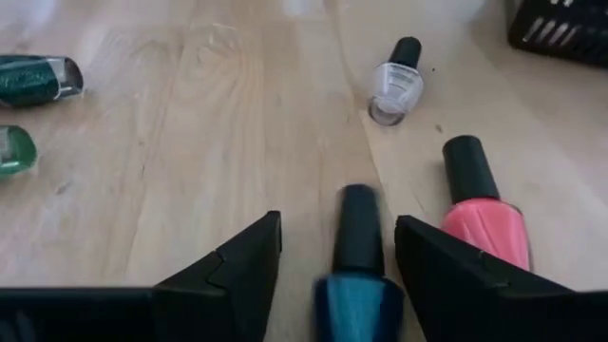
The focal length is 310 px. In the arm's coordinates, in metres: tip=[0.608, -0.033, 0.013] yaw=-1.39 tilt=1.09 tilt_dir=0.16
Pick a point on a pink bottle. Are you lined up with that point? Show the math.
Pink bottle: at (484, 223)
Going straight down, the gripper lands at: (336, 225)
Gap right in the picture ≈ 0.046 m
Gap up in the picture ≈ -0.004 m
Picture right, in the arm's axes = (cos(yaw), sin(yaw)) = (cos(-1.39), sin(-1.39)) = (0.180, -0.984)
Picture up, in the arm's axes = (-sin(yaw), cos(yaw)) = (0.984, 0.180)
Move = gap right × picture right + gap up × picture up = 0.046 × (0.180, -0.984) + (-0.004) × (0.984, 0.180) = (0.004, -0.046) m
Target = tip + move = (0.608, -0.033) + (0.004, -0.046) = (0.612, -0.079) m
Distance to move = √(0.004² + (-0.046)²) = 0.046 m
Lined up (within 0.02 m)? 0.046 ≥ 0.02, so no
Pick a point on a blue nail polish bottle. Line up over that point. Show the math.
Blue nail polish bottle: at (356, 299)
Going straight down, the gripper lands at: (336, 225)
Gap right in the picture ≈ 0.003 m
Gap up in the picture ≈ -0.028 m
Picture right, in the arm's axes = (cos(yaw), sin(yaw)) = (cos(-1.39), sin(-1.39)) = (0.180, -0.984)
Picture up, in the arm's axes = (-sin(yaw), cos(yaw)) = (0.984, 0.180)
Move = gap right × picture right + gap up × picture up = 0.003 × (0.180, -0.984) + (-0.028) × (0.984, 0.180) = (-0.027, -0.008) m
Target = tip + move = (0.608, -0.033) + (-0.027, -0.008) = (0.581, -0.041) m
Distance to move = √((-0.027)² + (-0.008)²) = 0.028 m
Lined up to begin with (within 0.02 m)? 0.028 ≥ 0.02, so no
